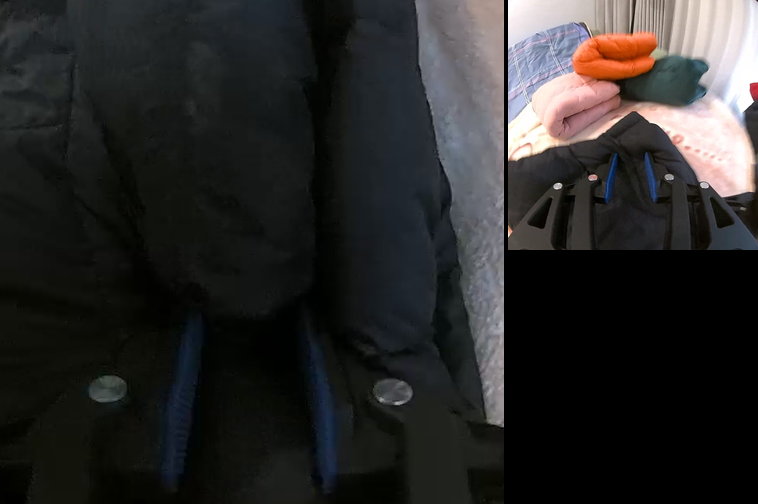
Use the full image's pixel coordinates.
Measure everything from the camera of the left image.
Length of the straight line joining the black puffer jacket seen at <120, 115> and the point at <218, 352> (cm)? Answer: 5.3 centimeters
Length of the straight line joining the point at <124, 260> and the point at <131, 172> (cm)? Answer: 2.1 centimeters
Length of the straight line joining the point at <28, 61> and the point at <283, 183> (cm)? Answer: 8.3 centimeters
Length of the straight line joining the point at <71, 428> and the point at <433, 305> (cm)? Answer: 7.0 centimeters
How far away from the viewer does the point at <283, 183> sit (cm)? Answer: 9.2 centimeters
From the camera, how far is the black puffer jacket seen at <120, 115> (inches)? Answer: 3.8 inches
